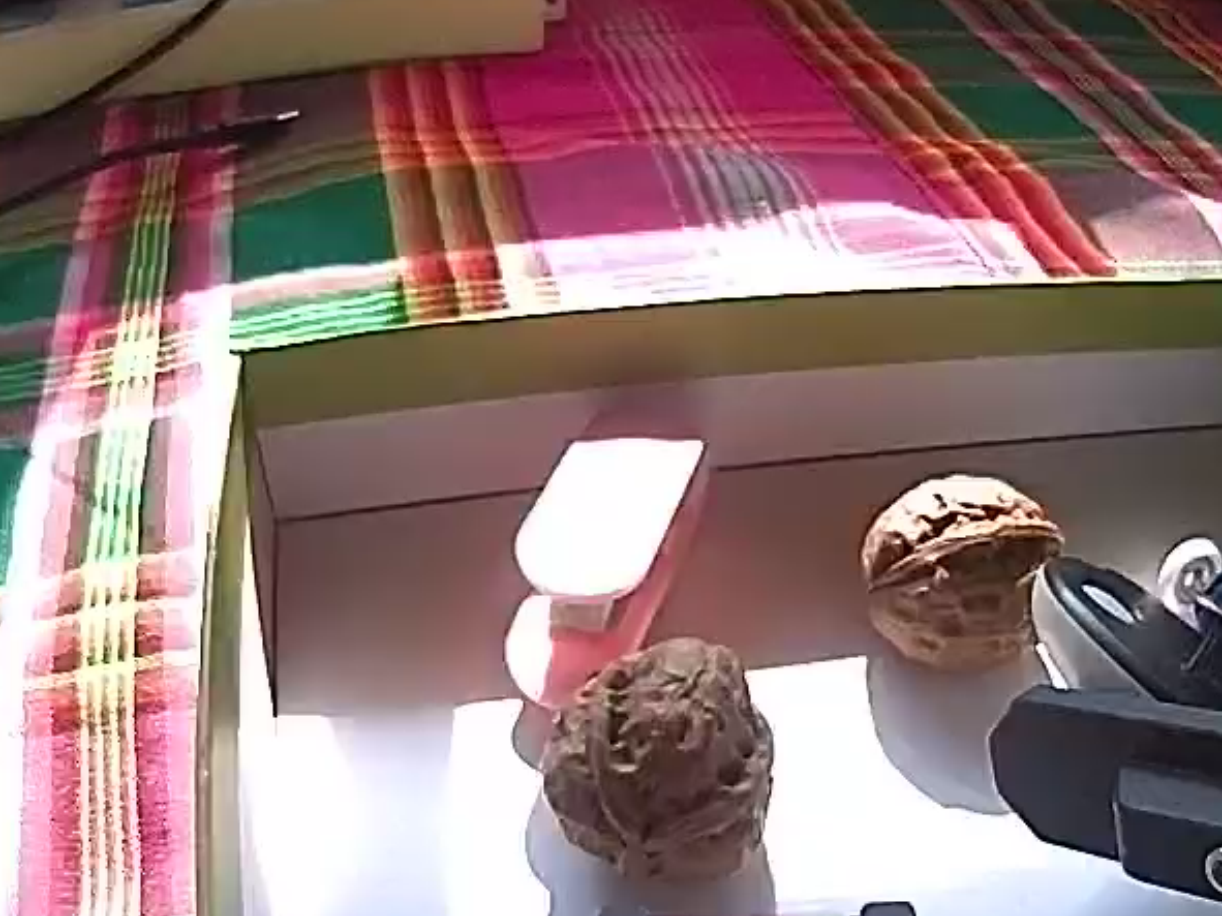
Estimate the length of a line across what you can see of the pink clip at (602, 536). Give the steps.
Physical span: about 4.1 cm
Edges: (531, 699), (646, 438)
Span in the image = sqrt((646 - 531)^2 + (699 - 438)^2) = 285 px
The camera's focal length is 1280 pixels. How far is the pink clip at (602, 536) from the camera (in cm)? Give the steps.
Depth = focal length * physical span / span in the image = 1280 * 4.1 / 285 = 18.4 cm
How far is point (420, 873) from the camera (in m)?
0.16
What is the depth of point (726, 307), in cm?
19.0
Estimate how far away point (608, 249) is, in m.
0.26
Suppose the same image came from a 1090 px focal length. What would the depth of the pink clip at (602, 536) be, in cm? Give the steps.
Depth = focal length * physical span / span in the image = 1090 * 4.1 / 285 = 15.7 cm
